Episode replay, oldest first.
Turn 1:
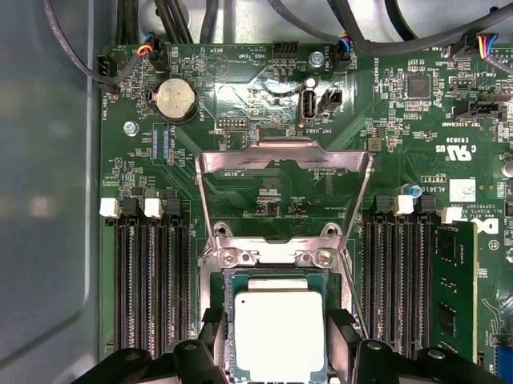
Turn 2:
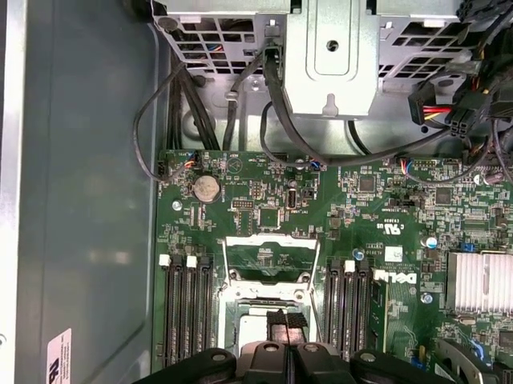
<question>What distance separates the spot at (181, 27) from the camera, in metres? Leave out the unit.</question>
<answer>0.184</answer>
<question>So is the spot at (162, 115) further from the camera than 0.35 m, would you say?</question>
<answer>no</answer>
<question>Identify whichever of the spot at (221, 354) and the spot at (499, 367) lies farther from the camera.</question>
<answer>spot at (499, 367)</answer>
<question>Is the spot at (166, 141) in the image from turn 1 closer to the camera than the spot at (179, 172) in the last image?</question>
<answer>yes</answer>
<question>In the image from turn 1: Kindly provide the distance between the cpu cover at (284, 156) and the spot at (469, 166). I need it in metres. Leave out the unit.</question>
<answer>0.094</answer>
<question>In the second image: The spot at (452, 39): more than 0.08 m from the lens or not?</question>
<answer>yes</answer>
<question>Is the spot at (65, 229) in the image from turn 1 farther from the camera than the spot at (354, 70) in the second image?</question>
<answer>no</answer>
